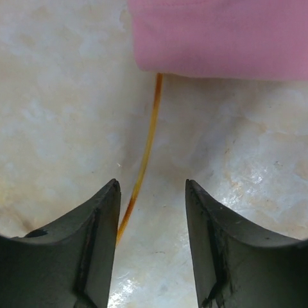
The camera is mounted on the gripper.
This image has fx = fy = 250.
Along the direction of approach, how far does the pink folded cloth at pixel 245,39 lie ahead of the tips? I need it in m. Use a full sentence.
Measured along the approach axis, the fingertips are short of the pink folded cloth at pixel 245,39 by 0.034 m.
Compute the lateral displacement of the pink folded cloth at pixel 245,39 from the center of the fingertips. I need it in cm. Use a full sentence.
The lateral offset of the pink folded cloth at pixel 245,39 from the gripper fingertips is 4.2 cm to the right.
